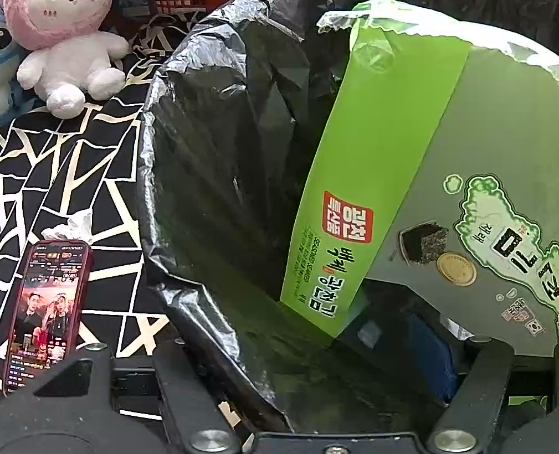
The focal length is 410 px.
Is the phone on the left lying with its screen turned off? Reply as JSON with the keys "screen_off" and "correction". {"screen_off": false, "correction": "The phone's screen is on and shows a picture of people."}
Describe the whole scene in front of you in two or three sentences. A black plastic bag stands open in front of my gripper, with a green and grey food package with Korean writing inside it. To the left, a phone rests on a black cloth patterned with light lines. A pink and white plush toy sits at the upper left, with part of a blue one beside it.
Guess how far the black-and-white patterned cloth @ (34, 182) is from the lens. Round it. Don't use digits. Seventeen inches.
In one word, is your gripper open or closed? Open
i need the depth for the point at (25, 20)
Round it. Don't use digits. Sixteen inches.
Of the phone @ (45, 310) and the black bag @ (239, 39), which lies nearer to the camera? The black bag.
